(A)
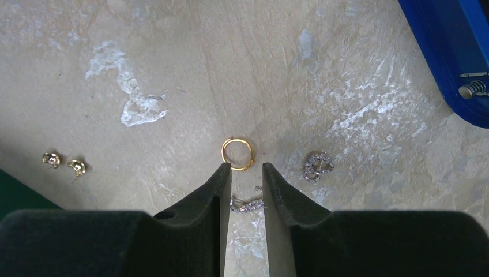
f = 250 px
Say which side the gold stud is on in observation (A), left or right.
Left
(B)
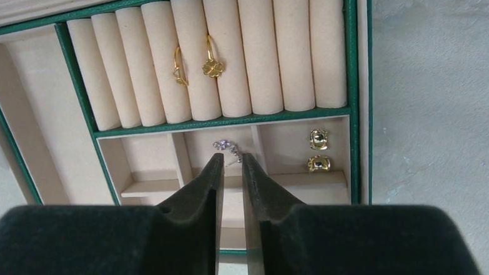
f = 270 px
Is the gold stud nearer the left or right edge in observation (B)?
Right
